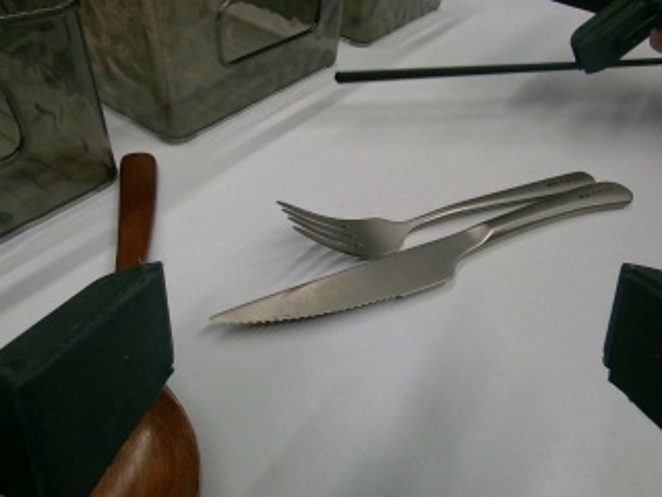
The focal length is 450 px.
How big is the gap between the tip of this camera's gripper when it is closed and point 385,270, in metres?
0.07

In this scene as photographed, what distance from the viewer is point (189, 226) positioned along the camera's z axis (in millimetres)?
198

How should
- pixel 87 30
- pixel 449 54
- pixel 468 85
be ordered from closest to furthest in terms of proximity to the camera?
1. pixel 87 30
2. pixel 468 85
3. pixel 449 54

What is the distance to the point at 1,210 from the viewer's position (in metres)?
0.17

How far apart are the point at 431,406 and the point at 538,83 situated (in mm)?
290

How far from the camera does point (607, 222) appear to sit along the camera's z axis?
0.23 metres

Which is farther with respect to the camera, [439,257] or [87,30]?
[87,30]

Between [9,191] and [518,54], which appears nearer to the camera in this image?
[9,191]

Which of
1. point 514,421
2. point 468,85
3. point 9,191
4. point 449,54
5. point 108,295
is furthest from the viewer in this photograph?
point 449,54

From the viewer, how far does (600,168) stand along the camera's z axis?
267mm

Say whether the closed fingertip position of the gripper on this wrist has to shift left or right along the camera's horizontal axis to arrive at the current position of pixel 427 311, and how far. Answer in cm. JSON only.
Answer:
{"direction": "right", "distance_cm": 2.5}

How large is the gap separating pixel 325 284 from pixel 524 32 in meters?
0.37

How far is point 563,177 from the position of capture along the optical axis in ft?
0.81

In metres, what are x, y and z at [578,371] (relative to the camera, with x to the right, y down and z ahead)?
(0.094, 0.047, 0.167)

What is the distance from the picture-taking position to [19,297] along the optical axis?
0.539 ft

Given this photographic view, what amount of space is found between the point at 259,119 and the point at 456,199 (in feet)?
0.40

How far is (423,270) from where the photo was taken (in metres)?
0.19

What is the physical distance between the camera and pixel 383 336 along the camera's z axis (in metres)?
0.17

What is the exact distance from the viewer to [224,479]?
5.12 inches

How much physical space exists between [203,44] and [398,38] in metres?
0.20

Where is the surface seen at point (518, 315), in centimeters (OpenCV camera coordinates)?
(7.8, 2.8, 18.3)

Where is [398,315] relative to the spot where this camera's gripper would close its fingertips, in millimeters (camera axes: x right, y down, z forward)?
(13, 19, 63)

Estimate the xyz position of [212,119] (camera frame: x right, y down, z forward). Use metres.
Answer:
(-0.064, -0.069, 0.243)

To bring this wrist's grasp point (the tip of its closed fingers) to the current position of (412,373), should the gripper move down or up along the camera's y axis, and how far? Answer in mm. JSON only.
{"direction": "down", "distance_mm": 37}

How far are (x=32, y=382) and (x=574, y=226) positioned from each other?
0.779 ft

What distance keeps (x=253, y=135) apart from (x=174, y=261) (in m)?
0.10

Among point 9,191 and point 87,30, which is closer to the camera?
point 9,191
